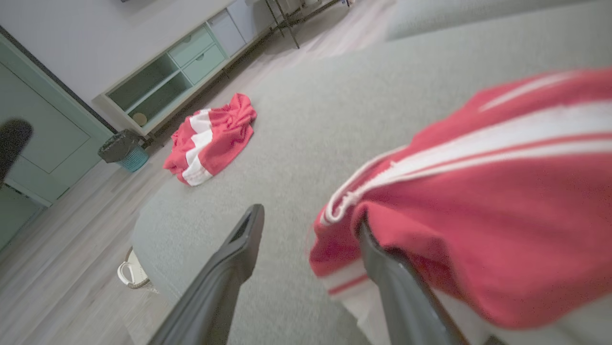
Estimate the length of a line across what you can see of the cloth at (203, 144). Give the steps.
Physical size ≈ 19.9 cm
Edge pixels: (176, 174), (248, 98)
Size in the image = sqrt((248 - 176)^2 + (174 - 98)^2) = 105 px
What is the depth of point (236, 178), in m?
0.309
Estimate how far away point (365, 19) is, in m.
1.687
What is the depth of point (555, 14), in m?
0.233
